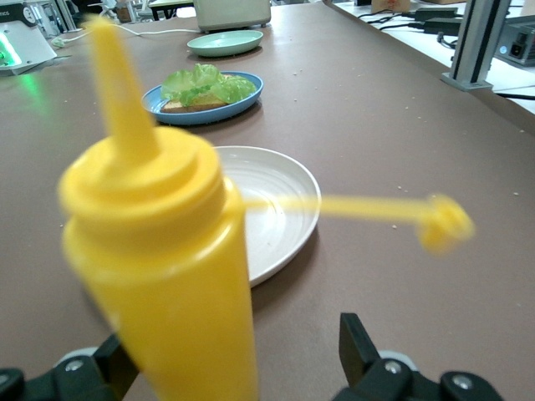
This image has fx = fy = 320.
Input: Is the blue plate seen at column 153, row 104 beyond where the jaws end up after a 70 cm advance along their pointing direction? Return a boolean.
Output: False
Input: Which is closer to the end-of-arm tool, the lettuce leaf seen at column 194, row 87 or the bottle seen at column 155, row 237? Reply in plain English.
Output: The bottle, it's closer.
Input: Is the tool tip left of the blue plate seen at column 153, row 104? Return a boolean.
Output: False
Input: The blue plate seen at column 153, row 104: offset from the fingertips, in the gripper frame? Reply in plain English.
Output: Shift 17.1 cm left, 17.4 cm up and 37.5 cm forward.
